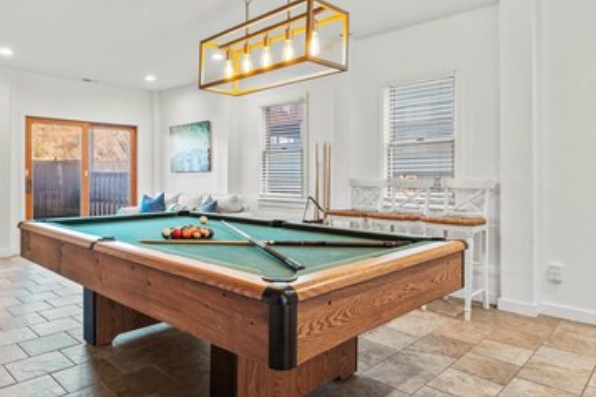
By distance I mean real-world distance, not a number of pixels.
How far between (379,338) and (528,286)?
151 centimetres

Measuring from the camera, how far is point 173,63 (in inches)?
235

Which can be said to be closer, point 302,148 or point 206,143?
point 302,148

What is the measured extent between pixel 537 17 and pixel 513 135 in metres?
1.00

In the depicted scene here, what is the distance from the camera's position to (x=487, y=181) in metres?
4.10

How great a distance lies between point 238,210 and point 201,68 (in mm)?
3275

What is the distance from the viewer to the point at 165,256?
180cm

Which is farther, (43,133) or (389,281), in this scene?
(43,133)

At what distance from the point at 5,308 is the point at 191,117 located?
4285 millimetres

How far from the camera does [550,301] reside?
3.91 m

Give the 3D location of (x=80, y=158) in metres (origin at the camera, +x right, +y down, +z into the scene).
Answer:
(-3.56, -0.66, 7.03)

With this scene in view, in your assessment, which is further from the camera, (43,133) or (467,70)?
(43,133)

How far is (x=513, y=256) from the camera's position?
3990 millimetres

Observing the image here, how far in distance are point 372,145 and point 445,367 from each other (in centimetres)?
266

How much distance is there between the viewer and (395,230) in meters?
4.55

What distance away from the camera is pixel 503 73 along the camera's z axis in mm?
3961

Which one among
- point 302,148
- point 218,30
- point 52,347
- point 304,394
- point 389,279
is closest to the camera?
point 389,279

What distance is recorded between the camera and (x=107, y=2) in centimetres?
382

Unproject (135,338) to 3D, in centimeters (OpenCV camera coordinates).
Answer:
(-116, 98, 314)

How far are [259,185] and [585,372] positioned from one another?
169 inches

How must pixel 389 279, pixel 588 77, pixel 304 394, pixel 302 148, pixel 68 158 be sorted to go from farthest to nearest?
pixel 68 158 → pixel 302 148 → pixel 588 77 → pixel 304 394 → pixel 389 279

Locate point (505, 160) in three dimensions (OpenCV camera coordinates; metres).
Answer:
(1.80, -0.34, 4.00)

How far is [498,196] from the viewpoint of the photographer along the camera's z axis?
413 cm
